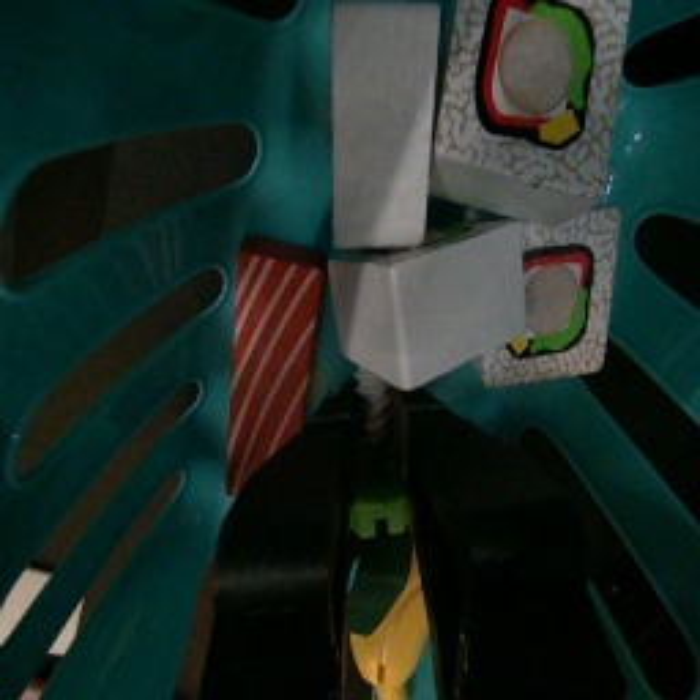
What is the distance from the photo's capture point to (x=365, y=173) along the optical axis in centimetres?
10.4

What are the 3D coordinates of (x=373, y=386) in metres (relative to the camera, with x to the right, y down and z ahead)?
(0.007, 0.008, 0.127)

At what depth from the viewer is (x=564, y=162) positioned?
103 mm

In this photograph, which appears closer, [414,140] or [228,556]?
[228,556]

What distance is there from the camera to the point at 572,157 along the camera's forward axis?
0.335 ft

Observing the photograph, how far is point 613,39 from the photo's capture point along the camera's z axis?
3.83 inches

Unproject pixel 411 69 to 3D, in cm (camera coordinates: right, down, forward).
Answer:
(1.4, -4.7, 9.6)

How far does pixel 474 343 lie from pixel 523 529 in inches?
1.93

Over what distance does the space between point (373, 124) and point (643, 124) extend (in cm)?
8.4

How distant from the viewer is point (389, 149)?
102 mm

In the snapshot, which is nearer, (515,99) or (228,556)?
(228,556)

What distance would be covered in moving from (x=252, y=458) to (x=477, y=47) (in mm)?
119

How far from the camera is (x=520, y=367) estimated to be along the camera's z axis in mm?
137

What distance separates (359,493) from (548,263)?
0.244 ft

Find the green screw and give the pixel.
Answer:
(375, 520)

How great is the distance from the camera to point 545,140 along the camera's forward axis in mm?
103

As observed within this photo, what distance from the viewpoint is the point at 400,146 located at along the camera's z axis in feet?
0.333

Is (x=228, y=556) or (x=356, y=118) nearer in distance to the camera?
(x=228, y=556)
